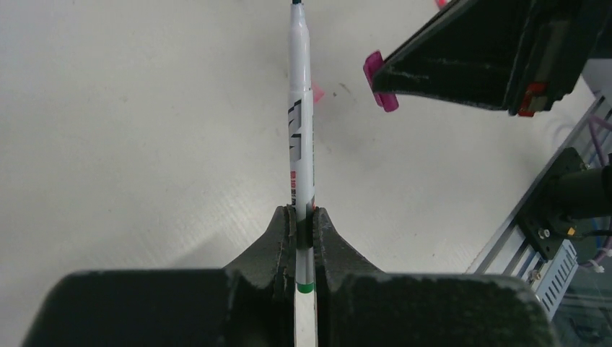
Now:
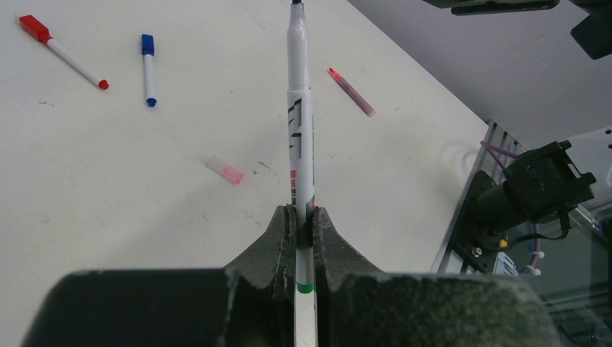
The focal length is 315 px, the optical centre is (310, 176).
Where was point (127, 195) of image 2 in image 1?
[203, 93]
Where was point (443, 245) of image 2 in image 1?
[509, 218]
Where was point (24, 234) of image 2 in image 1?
[103, 113]
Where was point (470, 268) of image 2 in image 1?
[529, 248]
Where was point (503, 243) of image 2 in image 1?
[571, 231]
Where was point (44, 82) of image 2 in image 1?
out of view
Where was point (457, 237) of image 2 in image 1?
[526, 213]
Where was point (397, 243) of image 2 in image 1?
[464, 206]
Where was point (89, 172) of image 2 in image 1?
[167, 59]
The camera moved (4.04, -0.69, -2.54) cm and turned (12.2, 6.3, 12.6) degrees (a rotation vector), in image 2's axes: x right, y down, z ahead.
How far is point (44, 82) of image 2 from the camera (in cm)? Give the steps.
In image 1: out of view, so can't triangulate
Estimated depth ≈ 30.0 cm
